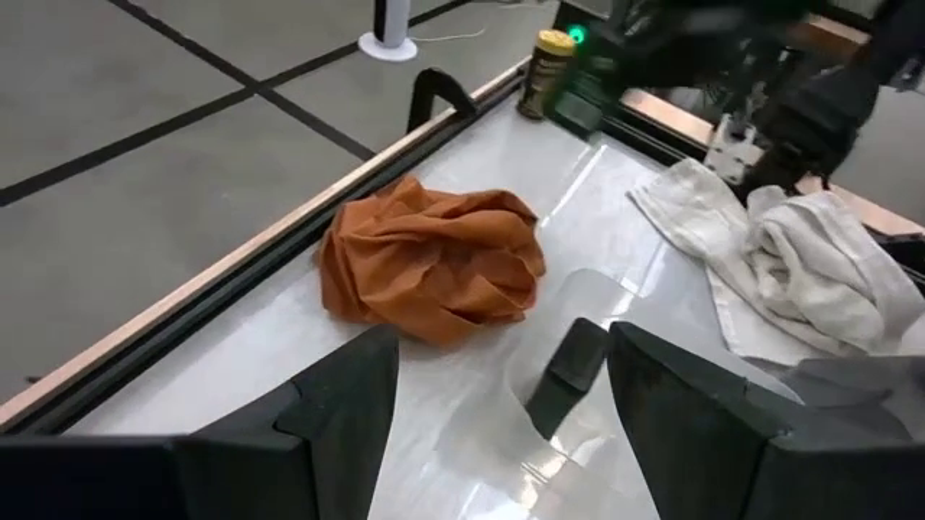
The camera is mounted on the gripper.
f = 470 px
Please estimate how far the orange cloth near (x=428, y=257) lies ahead of the gripper tips along its pointing axis.
1: 27 cm 2: 54 cm
1: 27 cm
What lateral offset separates the orange cloth from the gripper's fingertips?
1: 4 cm right 2: 4 cm left
2: 4 cm left
